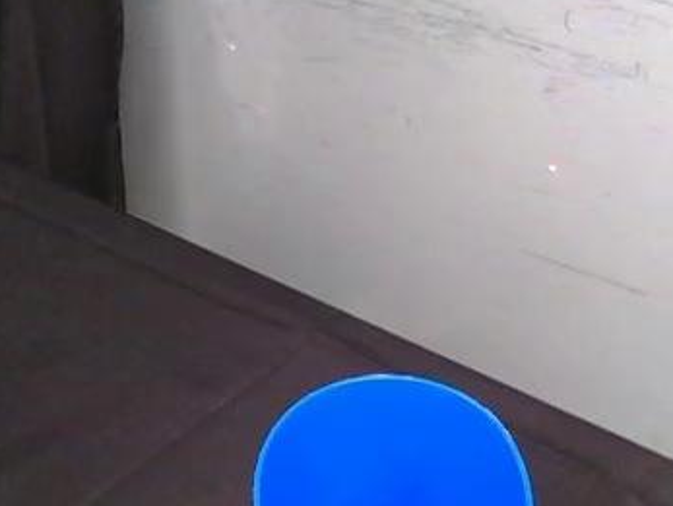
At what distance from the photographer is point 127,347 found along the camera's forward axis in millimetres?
493

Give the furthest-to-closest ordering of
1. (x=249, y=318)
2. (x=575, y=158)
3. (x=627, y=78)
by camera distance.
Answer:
(x=575, y=158)
(x=627, y=78)
(x=249, y=318)

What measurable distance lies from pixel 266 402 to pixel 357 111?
0.423 meters

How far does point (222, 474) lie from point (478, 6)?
18.53 inches

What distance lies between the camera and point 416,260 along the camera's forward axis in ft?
2.699

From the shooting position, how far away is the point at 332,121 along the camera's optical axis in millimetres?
824

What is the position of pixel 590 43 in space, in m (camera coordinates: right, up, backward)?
(0.206, 0.169, -0.628)

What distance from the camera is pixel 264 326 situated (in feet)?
1.702

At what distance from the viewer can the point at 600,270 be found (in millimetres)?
691

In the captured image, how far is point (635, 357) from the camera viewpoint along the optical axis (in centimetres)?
70.0

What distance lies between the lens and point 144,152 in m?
1.047

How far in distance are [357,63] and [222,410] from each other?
0.446 m

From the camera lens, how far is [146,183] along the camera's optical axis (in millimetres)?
1071

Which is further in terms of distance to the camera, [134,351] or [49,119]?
[49,119]

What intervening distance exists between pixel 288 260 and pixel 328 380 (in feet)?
1.597

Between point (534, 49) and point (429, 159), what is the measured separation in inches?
6.04

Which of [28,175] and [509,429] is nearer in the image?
[509,429]

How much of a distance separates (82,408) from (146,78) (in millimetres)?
640

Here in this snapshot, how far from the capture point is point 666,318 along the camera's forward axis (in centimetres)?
66.7

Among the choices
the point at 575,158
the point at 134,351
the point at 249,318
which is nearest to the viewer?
the point at 134,351

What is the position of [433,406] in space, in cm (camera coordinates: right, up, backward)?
(2.3, -3.6, -17.8)

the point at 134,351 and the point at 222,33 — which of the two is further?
the point at 222,33

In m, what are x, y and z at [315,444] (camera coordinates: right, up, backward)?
(-0.005, -0.046, -0.180)
